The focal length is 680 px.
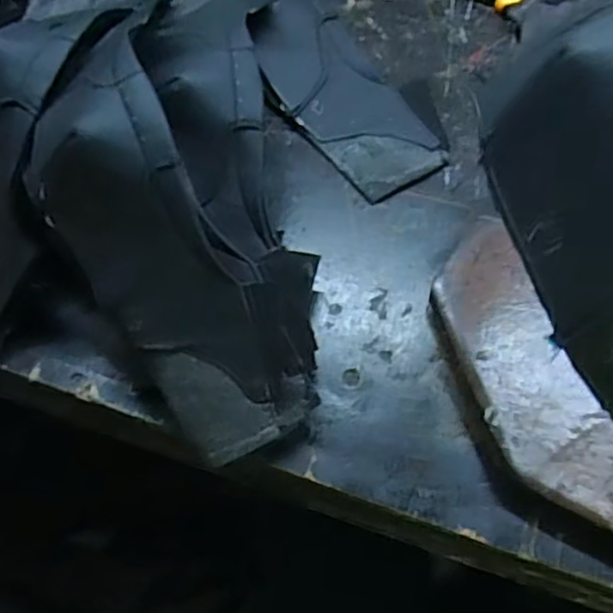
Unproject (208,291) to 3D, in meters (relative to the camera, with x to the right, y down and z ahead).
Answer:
(-0.053, -0.008, 0.369)

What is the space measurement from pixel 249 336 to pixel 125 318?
7.1cm

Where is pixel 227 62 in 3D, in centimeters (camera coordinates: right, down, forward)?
(-4.8, -14.8, 41.9)

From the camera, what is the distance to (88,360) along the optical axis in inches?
16.69

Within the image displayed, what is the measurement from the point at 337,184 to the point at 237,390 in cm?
17.6

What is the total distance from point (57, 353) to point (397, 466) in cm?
22.3

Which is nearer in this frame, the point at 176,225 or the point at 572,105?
the point at 572,105

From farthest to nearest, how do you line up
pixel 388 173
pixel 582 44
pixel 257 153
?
pixel 388 173 > pixel 257 153 > pixel 582 44

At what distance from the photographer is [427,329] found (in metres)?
0.424

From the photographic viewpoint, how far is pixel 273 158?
0.489m

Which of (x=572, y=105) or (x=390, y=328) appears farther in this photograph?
(x=390, y=328)

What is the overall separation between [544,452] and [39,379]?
30.3cm

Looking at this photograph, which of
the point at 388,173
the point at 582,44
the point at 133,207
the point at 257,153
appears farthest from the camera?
the point at 388,173

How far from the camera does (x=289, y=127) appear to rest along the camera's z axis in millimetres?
501

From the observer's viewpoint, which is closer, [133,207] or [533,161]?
[533,161]

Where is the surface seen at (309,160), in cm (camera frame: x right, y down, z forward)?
(0.2, -10.4, 48.8)

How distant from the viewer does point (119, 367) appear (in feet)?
1.368

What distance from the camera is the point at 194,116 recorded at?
1.346ft

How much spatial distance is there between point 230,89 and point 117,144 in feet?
0.317

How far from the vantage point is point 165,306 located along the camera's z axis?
14.81 inches

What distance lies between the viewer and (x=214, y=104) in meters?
0.411

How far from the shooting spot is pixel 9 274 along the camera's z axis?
1.336 ft

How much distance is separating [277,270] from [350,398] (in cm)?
8.9
